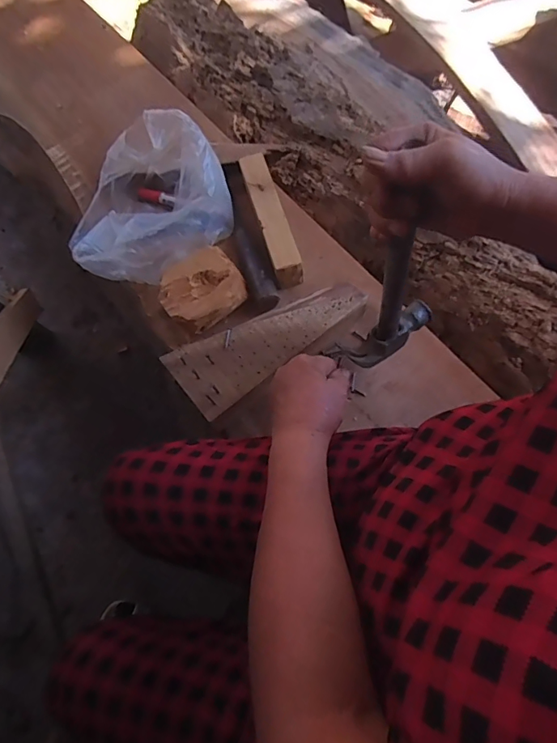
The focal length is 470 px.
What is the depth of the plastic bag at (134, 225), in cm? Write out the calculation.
Edge pixels: (151, 109), (151, 285)
Actual span ≈ 23.3 cm
Span in pixels = 285 - 109 = 176 px
Distance = focal length * actual span / span in pixels = 470 * 23.3 / 176 = 62.2 cm
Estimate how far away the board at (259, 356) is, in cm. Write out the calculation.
Edge pixels: (183, 391), (348, 285)
Actual span ≈ 23.3 cm
Span in pixels = sqrt((348 - 183)^2 + (391 - 285)^2) = 196 px
Distance = focal length * actual span / span in pixels = 470 * 23.3 / 196 = 55.9 cm
